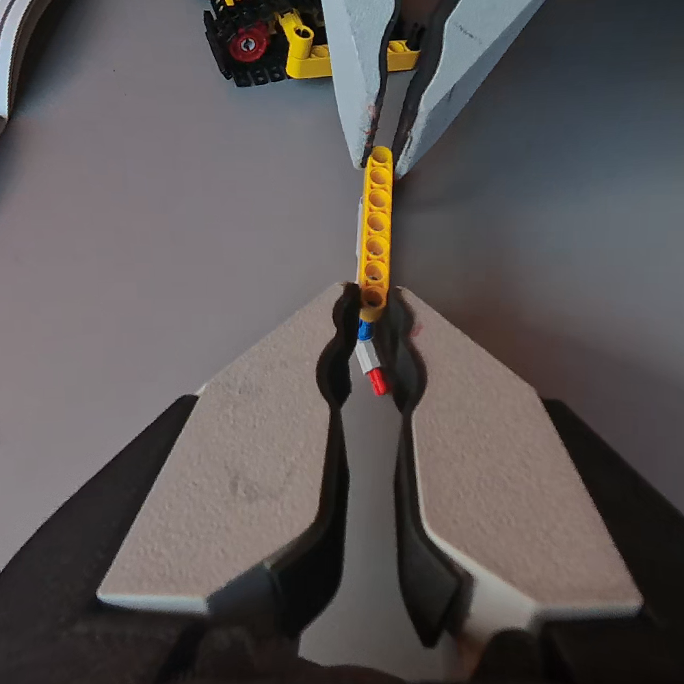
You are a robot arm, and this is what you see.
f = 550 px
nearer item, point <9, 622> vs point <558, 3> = point <9, 622>
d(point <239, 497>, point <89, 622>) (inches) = 1
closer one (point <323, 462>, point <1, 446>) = point <323, 462>
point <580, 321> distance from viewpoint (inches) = 7
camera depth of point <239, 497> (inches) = 3
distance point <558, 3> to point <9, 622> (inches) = 12
